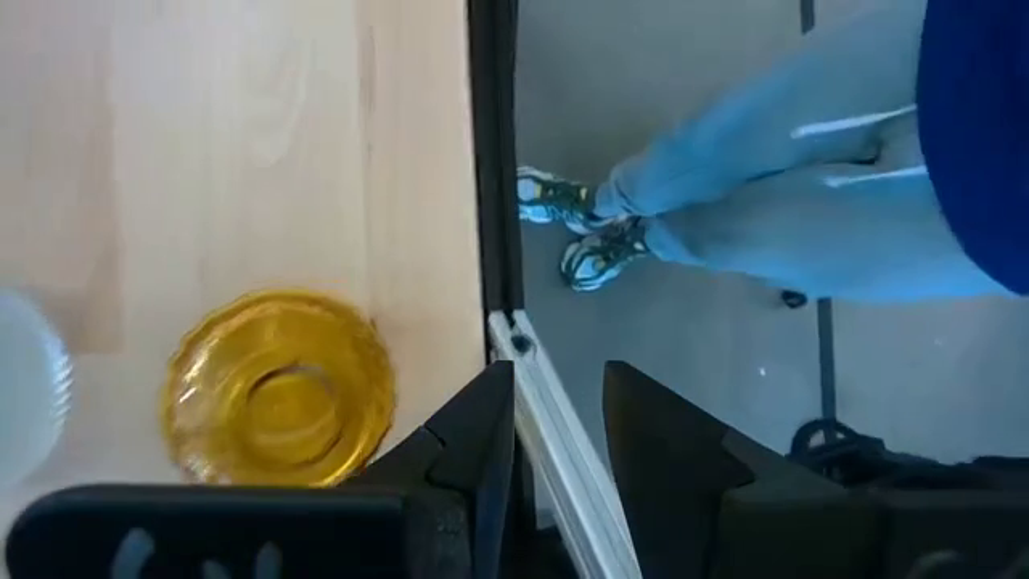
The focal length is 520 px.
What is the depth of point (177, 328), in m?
0.193
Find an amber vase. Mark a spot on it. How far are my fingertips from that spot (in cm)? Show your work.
Where the fingertips would meet: pixel (566, 385), depth: about 11.0 cm
Amber vase: pixel (283, 388), depth: about 13.6 cm
Ahead = object depth - fingertip depth = 13.6 - 11.0 = 2.6 cm
Right of the fingertips: about -7.1 cm
Down from the fingertips: about 0.6 cm
Distance = sqrt(ahead^2 + right^2 + down^2) = sqrt(2.6^2 + (-7.1)^2 + 0.6^2) = 7.6 cm
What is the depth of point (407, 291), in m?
0.232
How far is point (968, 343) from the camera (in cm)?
197.4
